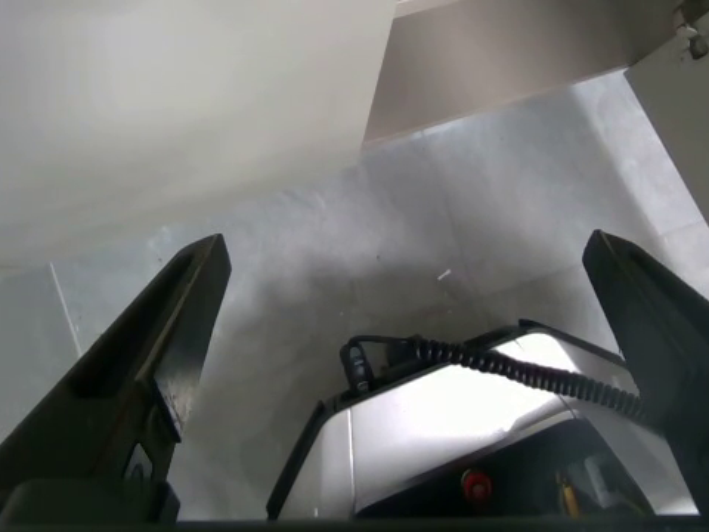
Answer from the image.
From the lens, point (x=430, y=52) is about 0.573 m away.
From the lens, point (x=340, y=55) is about 0.283 m away.
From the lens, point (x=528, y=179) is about 0.707 m away.
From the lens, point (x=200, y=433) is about 0.671 m away.
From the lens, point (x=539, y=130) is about 0.709 m away.
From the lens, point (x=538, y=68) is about 0.586 m away.
